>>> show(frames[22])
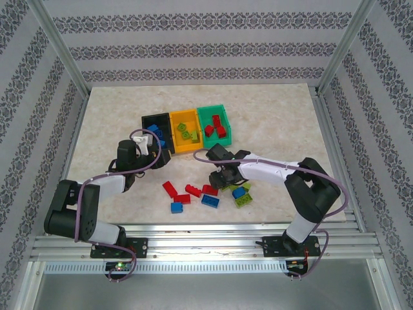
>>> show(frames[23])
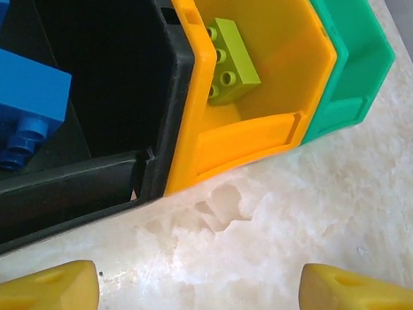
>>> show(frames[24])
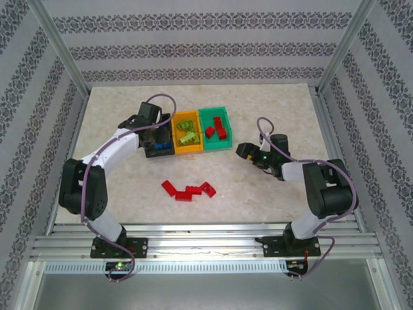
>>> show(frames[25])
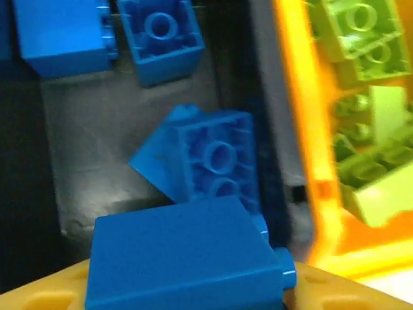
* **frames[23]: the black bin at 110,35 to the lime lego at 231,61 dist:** 3.8 inches.
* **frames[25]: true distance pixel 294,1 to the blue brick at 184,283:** 4.4 inches.
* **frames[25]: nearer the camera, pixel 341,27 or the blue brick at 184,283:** The blue brick at 184,283.
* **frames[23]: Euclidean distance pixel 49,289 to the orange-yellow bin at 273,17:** 8.0 inches.
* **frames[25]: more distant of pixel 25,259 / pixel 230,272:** Pixel 25,259.
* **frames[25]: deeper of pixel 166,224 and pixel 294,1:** Pixel 294,1.
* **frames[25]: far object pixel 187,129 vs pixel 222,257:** Pixel 187,129.
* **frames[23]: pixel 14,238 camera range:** 4.3 inches.
